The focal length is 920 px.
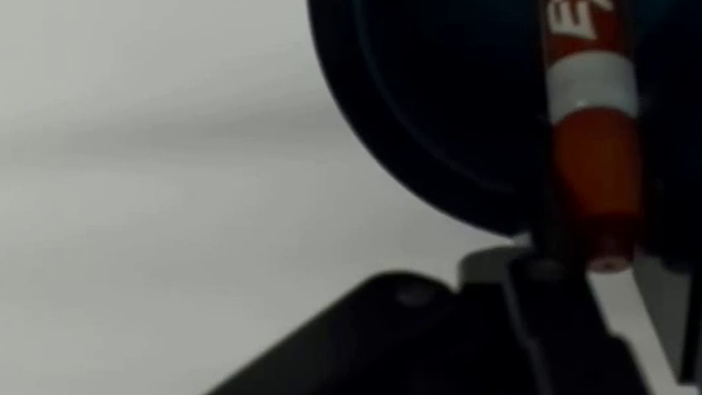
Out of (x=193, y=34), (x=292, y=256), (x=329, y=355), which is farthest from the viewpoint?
(x=292, y=256)

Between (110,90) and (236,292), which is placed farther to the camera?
(236,292)

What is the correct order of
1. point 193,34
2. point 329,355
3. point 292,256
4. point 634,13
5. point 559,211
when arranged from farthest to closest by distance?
point 292,256, point 193,34, point 634,13, point 559,211, point 329,355

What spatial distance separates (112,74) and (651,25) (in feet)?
0.492

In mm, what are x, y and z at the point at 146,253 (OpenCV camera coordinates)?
(-62, 17, 288)

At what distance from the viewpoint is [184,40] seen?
0.858 ft

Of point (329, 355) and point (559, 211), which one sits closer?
point (329, 355)

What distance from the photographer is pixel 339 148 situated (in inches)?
10.67

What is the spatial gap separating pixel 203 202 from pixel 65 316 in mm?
59

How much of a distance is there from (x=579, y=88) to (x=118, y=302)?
0.586 ft

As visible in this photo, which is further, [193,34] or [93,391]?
[93,391]

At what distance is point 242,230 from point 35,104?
0.069 m

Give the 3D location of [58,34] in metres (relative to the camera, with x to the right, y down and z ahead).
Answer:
(-0.082, -0.046, 0.263)

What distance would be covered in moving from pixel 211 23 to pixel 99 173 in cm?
5.8

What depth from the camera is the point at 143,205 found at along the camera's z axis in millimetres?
282

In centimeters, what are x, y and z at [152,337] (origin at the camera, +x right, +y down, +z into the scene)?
(-6.2, 4.4, 29.9)

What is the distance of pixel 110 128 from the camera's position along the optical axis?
0.896ft

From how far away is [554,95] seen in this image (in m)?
0.171

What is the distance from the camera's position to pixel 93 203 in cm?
28.3

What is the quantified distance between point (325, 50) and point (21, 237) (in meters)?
0.154

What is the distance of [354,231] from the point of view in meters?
0.281

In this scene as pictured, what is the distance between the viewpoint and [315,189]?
0.907ft

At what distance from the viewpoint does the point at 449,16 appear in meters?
0.231
